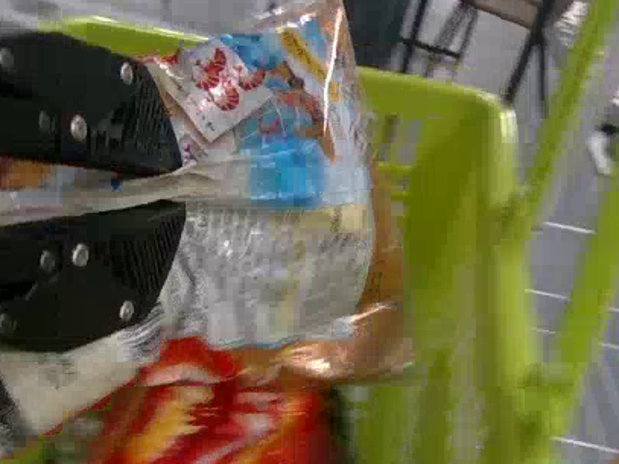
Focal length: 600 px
- Give me the range from the camera to pixel column 607, row 145. Answer in a sentence.
- From the lens, pixel column 607, row 145 is about 230.3 cm away.
- Checking: how far is pixel column 142, row 168 from my camera right now? Answer in a sentence.
- The estimated depth of pixel column 142, row 168 from the camera is 15.1 cm.
- Which is nearer in depth, pixel column 101, row 230 or pixel column 453, row 66? Answer in a sentence.
- Weighing pixel column 101, row 230 against pixel column 453, row 66 for camera distance, the nearer is pixel column 101, row 230.
- Could you estimate how far pixel column 110, row 78 is from the camera? Answer in a sentence.
- The camera depth at pixel column 110, row 78 is 13.7 cm.
- What distance separates pixel column 38, row 119 from the camera? Answer in a sentence.
- The z-distance from the camera to pixel column 38, row 119 is 12.2 cm.
- How much distance lies between pixel column 142, row 168 and pixel column 101, row 230, point to point? Answer in a sentence.
- The distance of pixel column 142, row 168 from pixel column 101, row 230 is about 2.0 cm.
- What distance is pixel column 29, row 90 from the camera at? Answer in a sentence.
- The image puts pixel column 29, row 90 at a depth of 12.1 cm.
